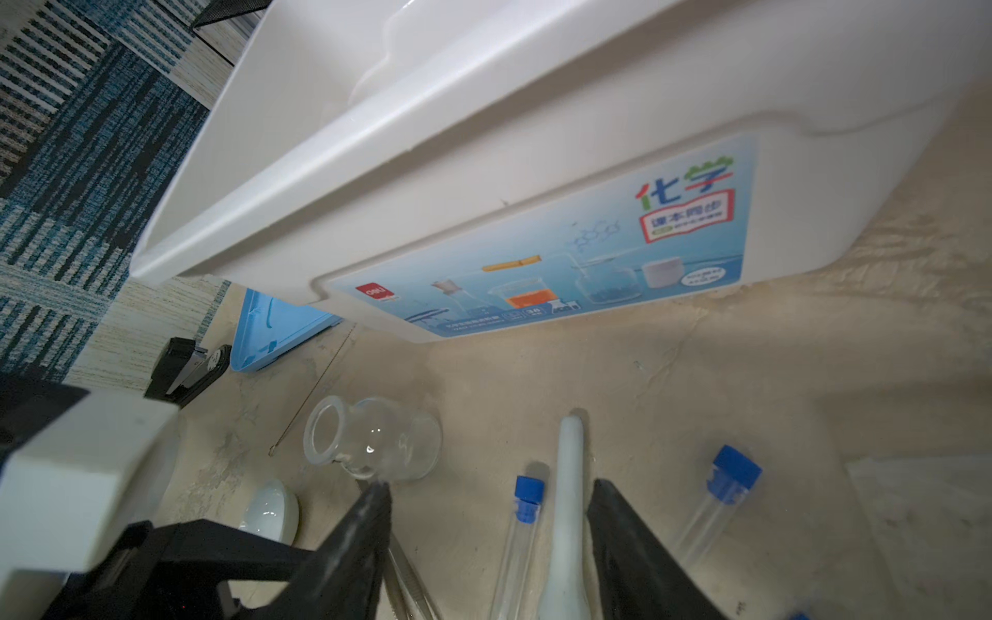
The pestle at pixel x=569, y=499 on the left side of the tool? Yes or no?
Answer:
no
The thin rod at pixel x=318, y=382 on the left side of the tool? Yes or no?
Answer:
yes
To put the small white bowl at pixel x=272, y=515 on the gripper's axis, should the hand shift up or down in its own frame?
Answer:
down
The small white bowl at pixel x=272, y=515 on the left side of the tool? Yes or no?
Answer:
yes
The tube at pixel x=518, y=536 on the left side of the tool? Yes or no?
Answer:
no
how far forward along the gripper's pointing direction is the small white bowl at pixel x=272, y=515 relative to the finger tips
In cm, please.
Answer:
12.4 cm
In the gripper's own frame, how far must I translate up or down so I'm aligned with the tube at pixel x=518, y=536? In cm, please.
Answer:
10.7 cm down
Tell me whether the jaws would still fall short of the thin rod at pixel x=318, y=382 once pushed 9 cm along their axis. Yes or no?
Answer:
yes
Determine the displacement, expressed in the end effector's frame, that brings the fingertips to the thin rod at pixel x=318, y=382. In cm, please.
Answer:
16.5 cm to the left / 13.0 cm down / 21.5 cm forward
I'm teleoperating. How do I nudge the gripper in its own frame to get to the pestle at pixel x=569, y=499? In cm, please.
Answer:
4.3 cm to the right / 8.1 cm down / 6.0 cm forward
